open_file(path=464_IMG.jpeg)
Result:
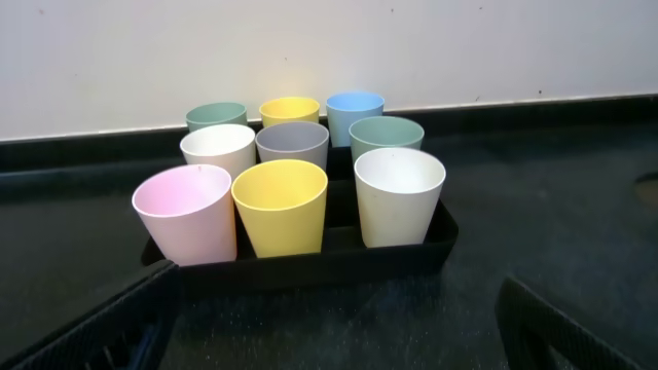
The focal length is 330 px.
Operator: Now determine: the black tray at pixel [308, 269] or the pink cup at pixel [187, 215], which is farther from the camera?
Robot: The black tray
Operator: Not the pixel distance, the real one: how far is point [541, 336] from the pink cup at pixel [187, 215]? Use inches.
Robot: 8.4 inches
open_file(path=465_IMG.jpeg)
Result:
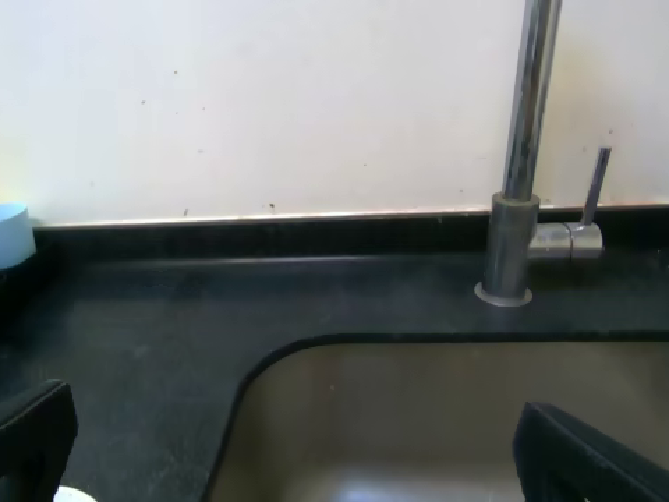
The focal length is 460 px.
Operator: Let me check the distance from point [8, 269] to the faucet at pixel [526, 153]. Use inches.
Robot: 19.5 inches
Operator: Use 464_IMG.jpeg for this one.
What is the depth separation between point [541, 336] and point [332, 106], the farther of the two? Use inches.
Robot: 14.0 inches
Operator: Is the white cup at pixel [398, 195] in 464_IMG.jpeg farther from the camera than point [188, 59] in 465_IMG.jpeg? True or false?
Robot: False
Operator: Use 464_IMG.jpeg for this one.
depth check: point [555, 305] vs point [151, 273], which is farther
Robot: Point [151, 273]
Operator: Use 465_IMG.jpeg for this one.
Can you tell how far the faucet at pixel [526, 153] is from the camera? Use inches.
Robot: 14.4 inches
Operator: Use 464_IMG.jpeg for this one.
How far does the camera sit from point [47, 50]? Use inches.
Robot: 16.0 inches
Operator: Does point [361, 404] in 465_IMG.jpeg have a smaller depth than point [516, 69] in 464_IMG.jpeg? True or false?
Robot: True
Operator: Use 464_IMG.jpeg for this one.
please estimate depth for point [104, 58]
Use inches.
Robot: 16.3 inches
